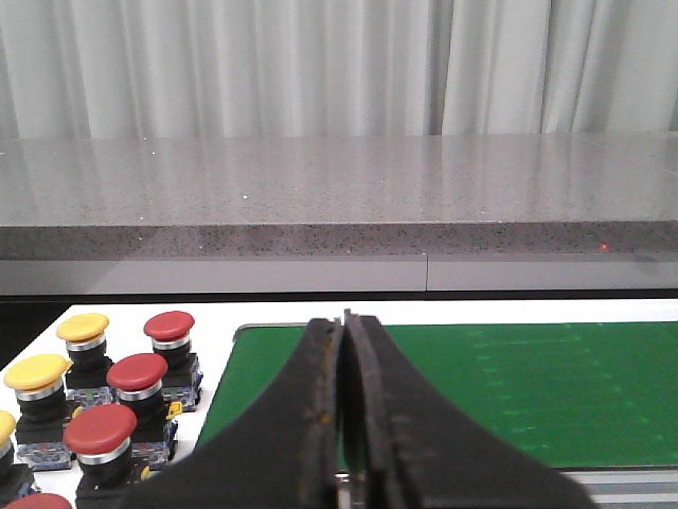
Q1. Which way should the camera turn, right or left, for the round glossy yellow button seen at (7, 423) to leave the frame before whatever is at the centre of the current view does?
A: left
B: right
A1. B: right

Q2. If sunlight bounced off a mirror at the red button seen at (138, 371) and landed on the round glossy yellow button seen at (7, 423), which way in the frame would the reflected light travel, left or right?
A: left
B: right
A2. A: left

